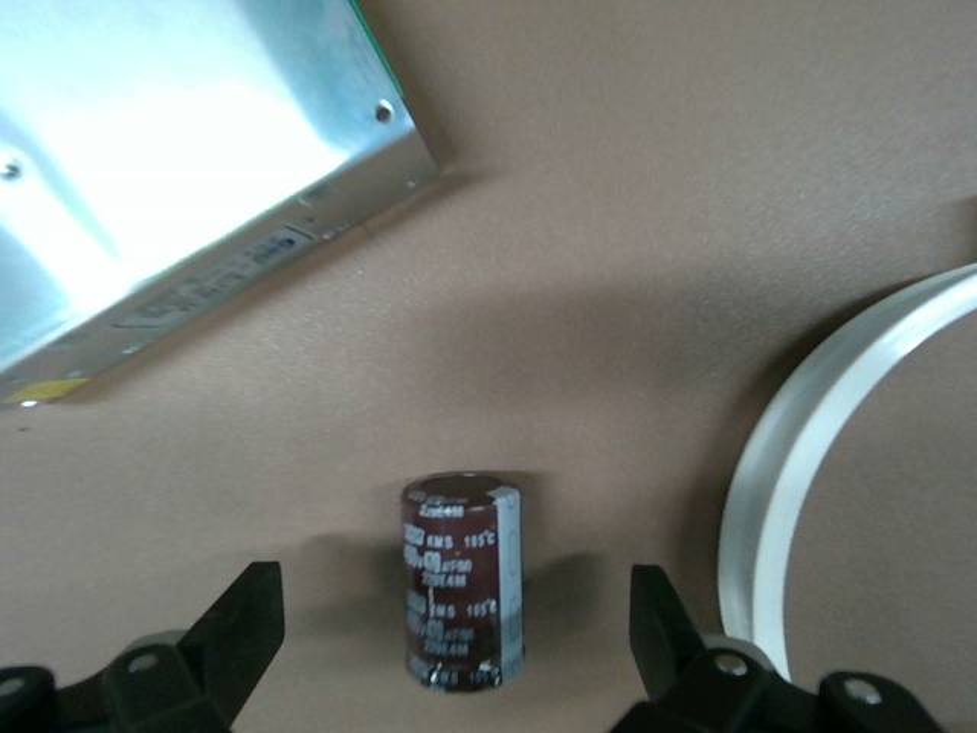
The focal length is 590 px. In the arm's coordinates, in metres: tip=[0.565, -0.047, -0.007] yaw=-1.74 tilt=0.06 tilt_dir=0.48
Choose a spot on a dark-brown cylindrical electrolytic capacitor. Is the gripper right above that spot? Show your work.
Dark-brown cylindrical electrolytic capacitor: pixel (460, 579)
Where the gripper would land: (456, 596)
Offset right in the picture: about 0.004 m
Offset up in the picture: about 0.016 m
Picture right, in the arm's axes = (cos(yaw), sin(yaw)) = (cos(-1.74), sin(-1.74)) = (-0.168, -0.986)
Picture up, in the arm's axes = (-sin(yaw), cos(yaw)) = (0.986, -0.168)
Move = offset right * picture right + offset up * picture up = 0.004 * (-0.168, -0.986) + 0.016 * (0.986, -0.168) = (0.015, -0.007) m
Goal = tip + move = (0.565, -0.047) + (0.015, -0.007) = (0.580, -0.054) m
Distance to move = sqrt(0.015^2 + (-0.007)^2) = 0.017 m
Lined up (within 0.02 m)? 0.017 < 0.02, so yes
